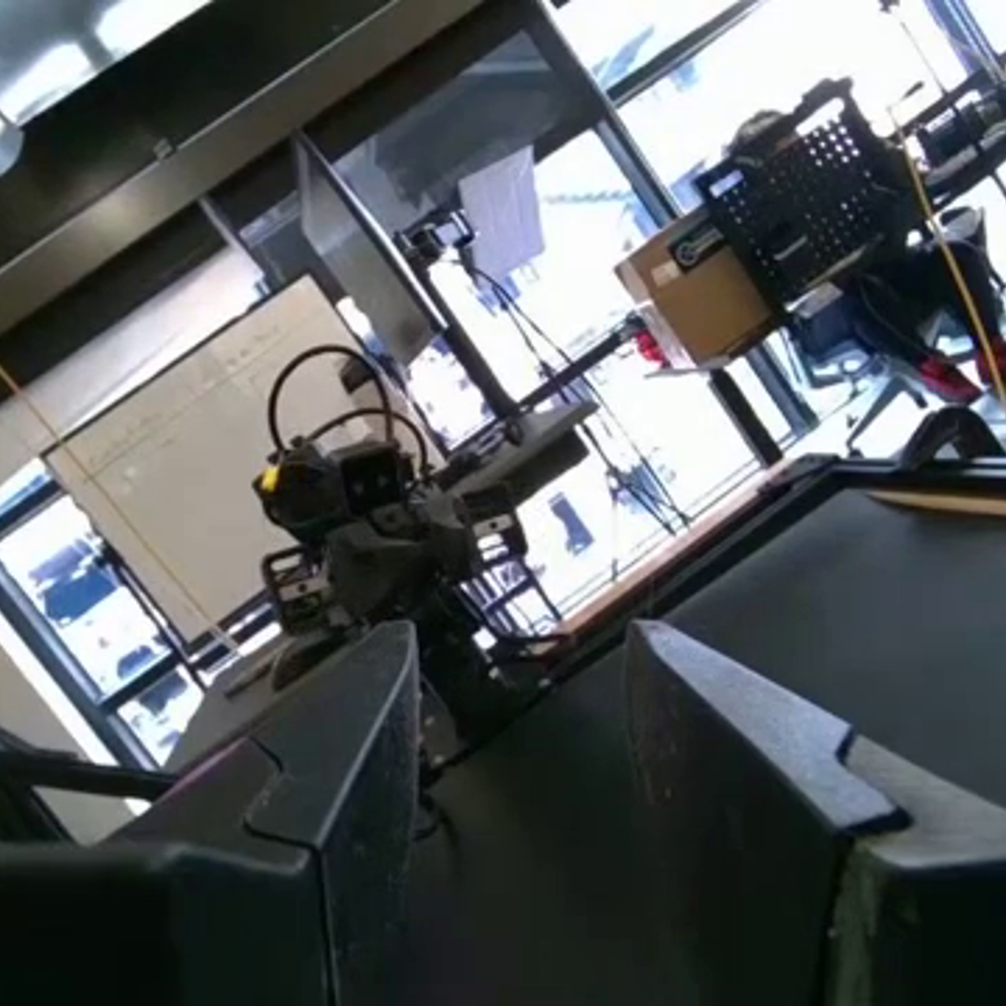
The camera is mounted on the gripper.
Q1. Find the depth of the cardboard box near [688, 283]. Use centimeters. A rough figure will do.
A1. 238 cm from the camera.

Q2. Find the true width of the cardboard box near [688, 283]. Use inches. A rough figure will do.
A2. Something like 11 in.

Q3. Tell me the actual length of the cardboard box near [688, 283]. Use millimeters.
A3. Around 385 mm long.

